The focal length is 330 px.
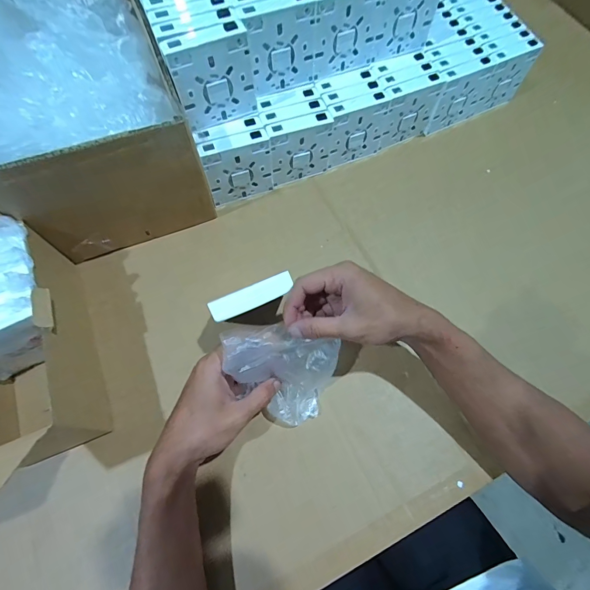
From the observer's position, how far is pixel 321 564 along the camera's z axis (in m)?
0.304

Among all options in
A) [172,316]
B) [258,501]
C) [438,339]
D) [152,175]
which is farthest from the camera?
[172,316]

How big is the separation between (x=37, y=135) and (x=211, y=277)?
8.60 inches

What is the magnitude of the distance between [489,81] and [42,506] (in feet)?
2.548

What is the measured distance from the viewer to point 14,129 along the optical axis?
1.105ft

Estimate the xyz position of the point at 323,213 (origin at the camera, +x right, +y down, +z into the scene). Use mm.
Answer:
(42, -114, 482)

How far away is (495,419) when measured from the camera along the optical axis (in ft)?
0.993

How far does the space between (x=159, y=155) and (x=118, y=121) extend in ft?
0.137

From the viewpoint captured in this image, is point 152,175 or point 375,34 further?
point 375,34

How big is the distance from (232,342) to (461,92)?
0.493m

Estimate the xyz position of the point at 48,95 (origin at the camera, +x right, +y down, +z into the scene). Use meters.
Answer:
(-0.251, -0.202, 0.370)

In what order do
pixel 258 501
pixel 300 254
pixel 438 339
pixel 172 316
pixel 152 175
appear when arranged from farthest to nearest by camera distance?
pixel 300 254 > pixel 172 316 > pixel 152 175 > pixel 258 501 > pixel 438 339

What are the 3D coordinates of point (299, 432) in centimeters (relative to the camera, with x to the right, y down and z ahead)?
(0.5, 15.3, 35.5)

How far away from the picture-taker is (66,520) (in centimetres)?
32.4

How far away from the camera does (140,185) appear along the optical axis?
1.244 feet

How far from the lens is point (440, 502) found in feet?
1.048

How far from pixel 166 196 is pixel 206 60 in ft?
0.476

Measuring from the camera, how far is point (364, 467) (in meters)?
0.338

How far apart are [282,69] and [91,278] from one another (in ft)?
1.146

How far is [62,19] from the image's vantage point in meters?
0.407

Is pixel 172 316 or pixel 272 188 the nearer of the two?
pixel 172 316

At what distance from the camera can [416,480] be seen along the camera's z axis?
1.089ft
